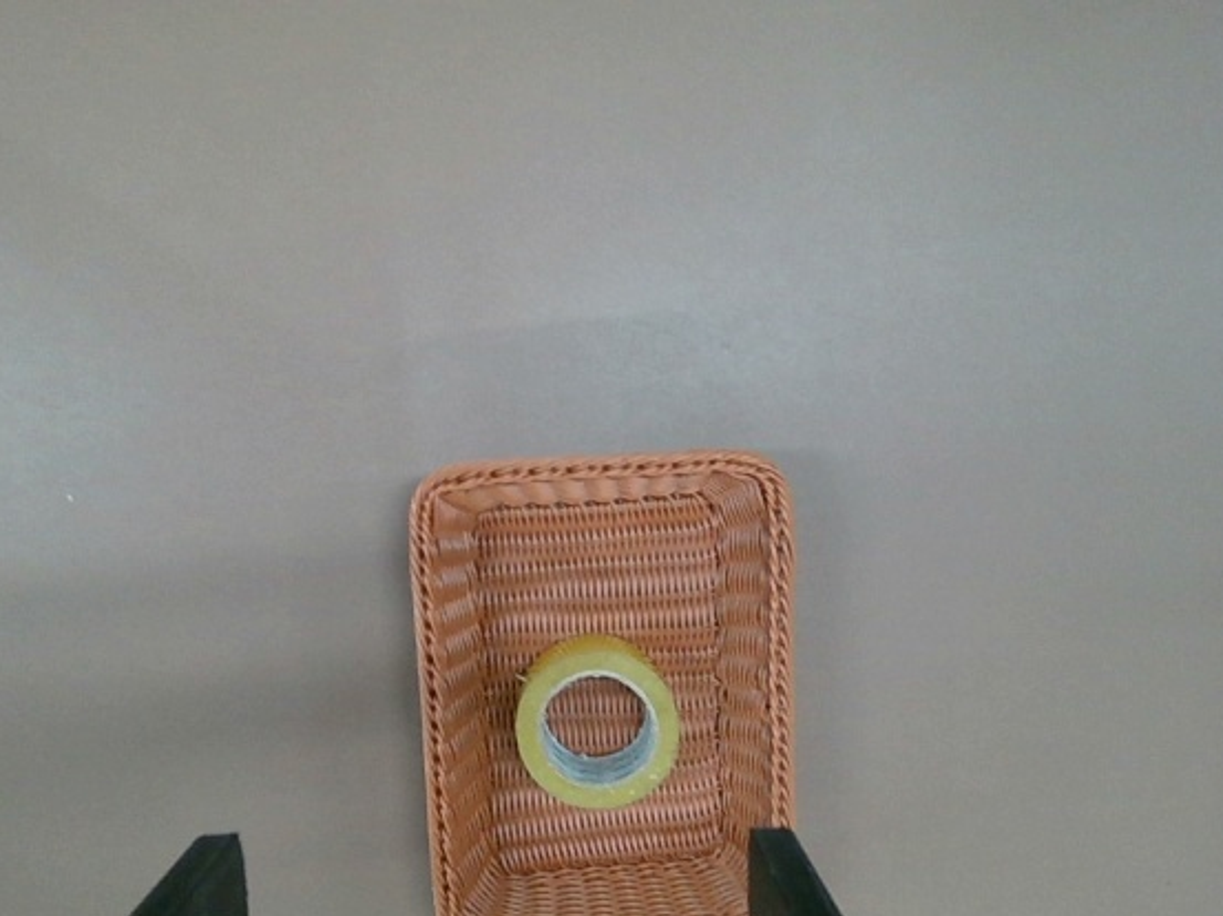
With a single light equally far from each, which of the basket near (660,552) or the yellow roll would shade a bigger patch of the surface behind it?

The basket.

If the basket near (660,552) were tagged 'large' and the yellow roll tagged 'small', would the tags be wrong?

No.

